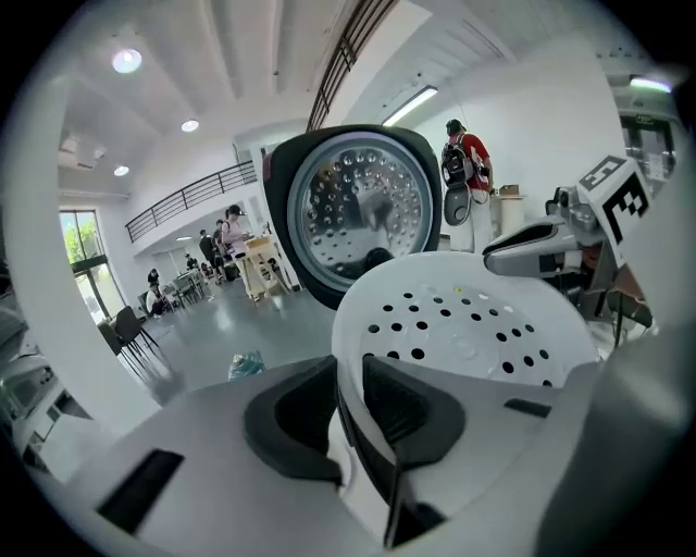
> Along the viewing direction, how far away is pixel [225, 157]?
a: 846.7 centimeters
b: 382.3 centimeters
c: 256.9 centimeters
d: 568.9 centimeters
b
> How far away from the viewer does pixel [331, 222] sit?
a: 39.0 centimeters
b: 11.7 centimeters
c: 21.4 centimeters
c
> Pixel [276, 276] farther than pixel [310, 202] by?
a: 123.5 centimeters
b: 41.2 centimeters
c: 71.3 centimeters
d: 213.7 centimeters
d
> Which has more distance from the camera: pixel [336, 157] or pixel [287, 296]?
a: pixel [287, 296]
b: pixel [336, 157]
a
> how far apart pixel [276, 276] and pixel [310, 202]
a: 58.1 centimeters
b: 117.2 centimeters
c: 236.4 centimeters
c
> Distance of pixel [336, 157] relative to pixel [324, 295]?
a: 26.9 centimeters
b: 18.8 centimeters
b
